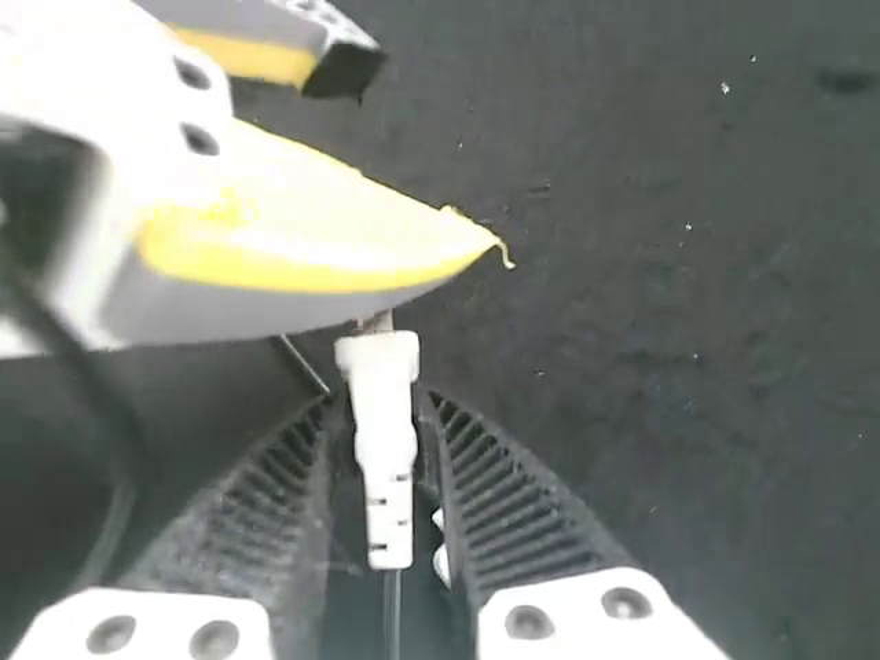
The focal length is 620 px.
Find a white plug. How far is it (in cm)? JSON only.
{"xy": [377, 363], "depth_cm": 11.7}
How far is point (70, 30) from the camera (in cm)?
6.4
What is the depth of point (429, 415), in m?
0.118
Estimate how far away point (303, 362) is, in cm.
18.5
